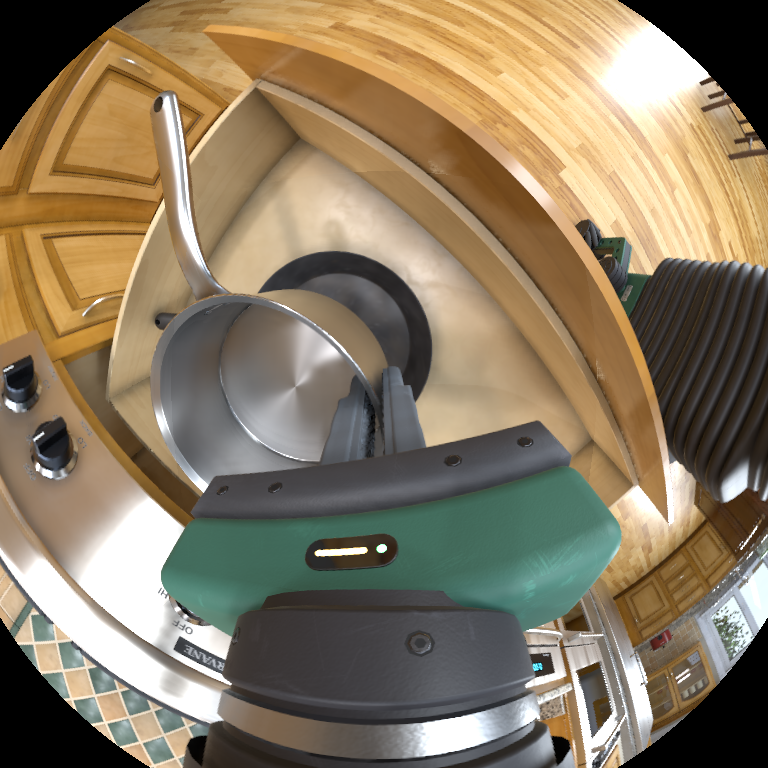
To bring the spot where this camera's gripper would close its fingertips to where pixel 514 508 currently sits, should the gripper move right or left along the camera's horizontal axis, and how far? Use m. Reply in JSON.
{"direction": "right", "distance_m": 0.030}

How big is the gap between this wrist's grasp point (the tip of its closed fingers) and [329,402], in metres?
0.067

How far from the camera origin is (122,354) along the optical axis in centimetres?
29.7

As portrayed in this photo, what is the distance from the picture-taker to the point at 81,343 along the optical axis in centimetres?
23.4

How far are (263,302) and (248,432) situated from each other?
18.3 cm

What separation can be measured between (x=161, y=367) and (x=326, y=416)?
146 millimetres

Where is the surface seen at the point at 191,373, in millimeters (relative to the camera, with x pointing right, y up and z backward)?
(-160, 9, -186)

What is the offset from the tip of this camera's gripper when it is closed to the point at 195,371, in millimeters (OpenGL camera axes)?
(-156, 12, -5)

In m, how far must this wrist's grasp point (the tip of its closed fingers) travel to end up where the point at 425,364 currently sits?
0.201

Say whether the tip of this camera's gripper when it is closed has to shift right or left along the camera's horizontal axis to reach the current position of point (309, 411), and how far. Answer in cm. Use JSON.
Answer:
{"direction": "left", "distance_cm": 6.4}

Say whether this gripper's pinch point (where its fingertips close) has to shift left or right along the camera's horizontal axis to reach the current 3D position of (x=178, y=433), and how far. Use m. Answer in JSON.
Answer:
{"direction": "left", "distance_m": 0.163}

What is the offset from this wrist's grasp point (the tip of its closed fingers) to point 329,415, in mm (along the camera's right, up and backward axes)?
(-46, -27, -53)

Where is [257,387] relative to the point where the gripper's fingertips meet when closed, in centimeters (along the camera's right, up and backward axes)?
(-11.5, -0.2, -4.9)

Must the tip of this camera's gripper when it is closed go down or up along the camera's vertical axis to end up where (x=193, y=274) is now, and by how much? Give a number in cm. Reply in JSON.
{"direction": "up", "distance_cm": 6.5}

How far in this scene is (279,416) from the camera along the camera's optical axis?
24.4 cm

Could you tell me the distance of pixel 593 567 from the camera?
31 mm

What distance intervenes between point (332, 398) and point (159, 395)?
145 mm

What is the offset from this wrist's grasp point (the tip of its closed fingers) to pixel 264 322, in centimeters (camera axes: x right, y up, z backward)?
(-9.8, 5.3, -2.4)

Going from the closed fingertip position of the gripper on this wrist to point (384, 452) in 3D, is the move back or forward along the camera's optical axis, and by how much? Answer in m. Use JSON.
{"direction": "back", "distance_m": 0.089}

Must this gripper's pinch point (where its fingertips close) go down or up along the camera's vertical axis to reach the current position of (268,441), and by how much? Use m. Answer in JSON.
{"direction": "down", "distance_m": 0.058}
